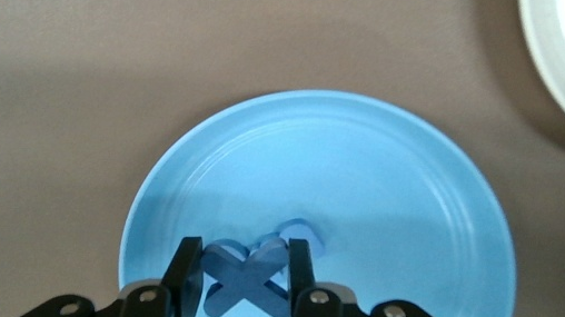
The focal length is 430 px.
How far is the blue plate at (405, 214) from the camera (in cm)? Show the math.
Real size ≈ 17.7 cm
Edges: (151, 173), (512, 243)
Apparent size = √((512 - 151)² + (243 - 173)²) = 368 px
Distance = focal length · real size / apparent size = 430 · 17.7 / 368 = 20.7 cm
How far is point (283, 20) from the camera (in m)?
0.224
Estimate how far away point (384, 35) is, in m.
0.222
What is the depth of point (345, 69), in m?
0.225
